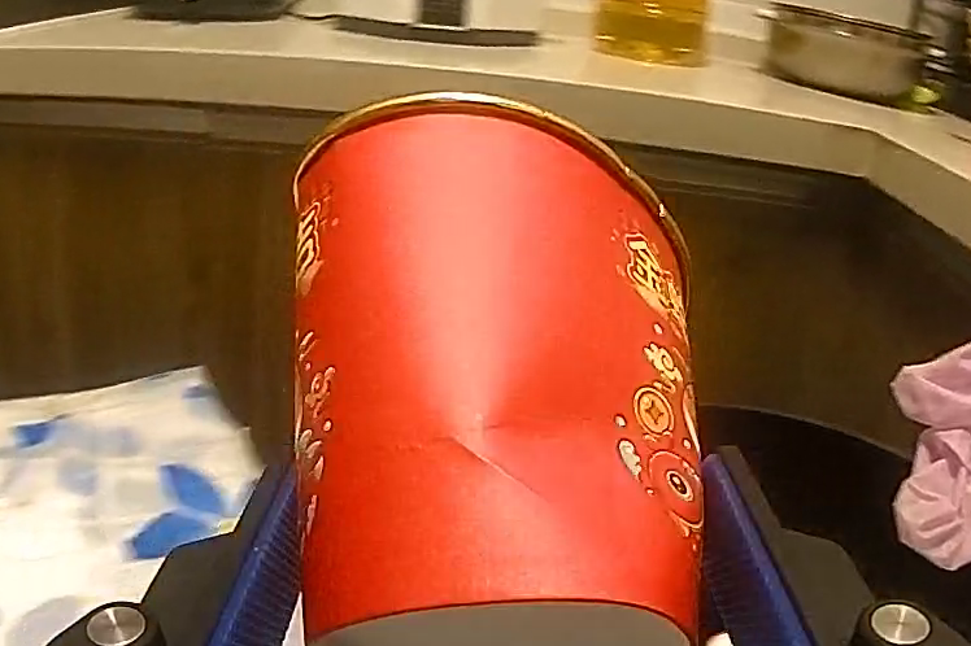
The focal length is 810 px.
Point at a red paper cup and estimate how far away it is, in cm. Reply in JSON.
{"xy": [493, 359], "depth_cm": 9.8}
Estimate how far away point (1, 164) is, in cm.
73.0
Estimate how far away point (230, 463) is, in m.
0.41
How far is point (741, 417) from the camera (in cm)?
35.0
